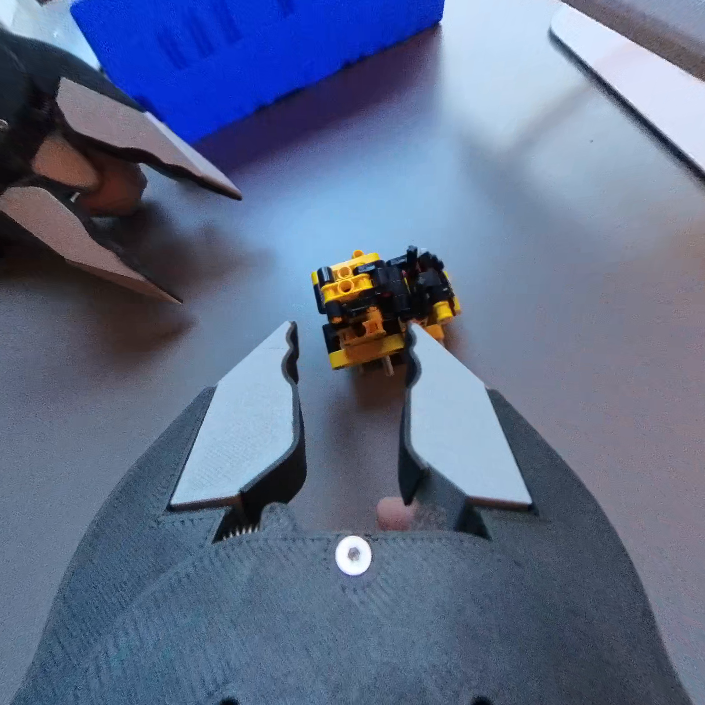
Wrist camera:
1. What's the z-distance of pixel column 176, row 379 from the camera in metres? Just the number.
0.203
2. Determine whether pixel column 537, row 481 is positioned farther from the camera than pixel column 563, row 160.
nope
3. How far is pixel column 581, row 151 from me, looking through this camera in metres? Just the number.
0.197
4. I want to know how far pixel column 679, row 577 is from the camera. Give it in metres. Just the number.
0.121
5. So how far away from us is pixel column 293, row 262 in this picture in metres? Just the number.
0.216
